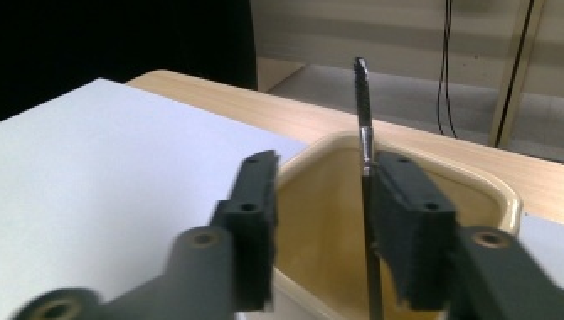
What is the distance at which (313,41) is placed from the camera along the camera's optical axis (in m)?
1.542

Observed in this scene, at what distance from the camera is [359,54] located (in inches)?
56.89

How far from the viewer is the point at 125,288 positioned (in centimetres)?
24.4

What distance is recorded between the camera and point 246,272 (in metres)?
0.079

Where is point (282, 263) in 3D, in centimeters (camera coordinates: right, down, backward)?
(0.0, 4.7, -16.5)

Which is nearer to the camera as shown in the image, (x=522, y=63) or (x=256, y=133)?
(x=256, y=133)

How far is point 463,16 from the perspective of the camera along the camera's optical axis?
3.780 ft

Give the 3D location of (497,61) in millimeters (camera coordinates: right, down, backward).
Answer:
(712, -325, -1174)

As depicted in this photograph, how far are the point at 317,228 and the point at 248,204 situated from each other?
0.104 meters

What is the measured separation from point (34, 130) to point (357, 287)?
1.477 ft

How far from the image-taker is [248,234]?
0.076 metres

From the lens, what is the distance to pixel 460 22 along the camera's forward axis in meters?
1.170

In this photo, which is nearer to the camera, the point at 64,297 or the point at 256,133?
the point at 64,297

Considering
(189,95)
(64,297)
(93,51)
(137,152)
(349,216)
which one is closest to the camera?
(64,297)

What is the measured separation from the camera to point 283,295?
0.090 m

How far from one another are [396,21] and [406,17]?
3.9 cm

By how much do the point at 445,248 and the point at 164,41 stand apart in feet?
3.697

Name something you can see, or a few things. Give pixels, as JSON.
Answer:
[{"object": "thin brush", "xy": [366, 176]}]
